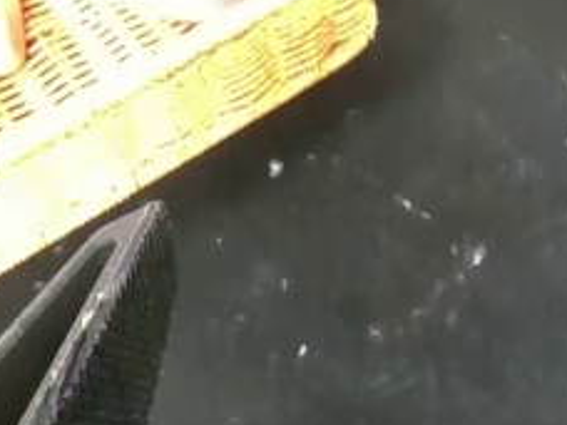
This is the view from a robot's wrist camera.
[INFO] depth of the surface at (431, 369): 30cm
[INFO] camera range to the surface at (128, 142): 31cm
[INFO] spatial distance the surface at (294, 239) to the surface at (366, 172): 4cm
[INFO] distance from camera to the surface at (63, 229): 33cm
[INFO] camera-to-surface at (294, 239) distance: 32cm
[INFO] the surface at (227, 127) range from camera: 34cm
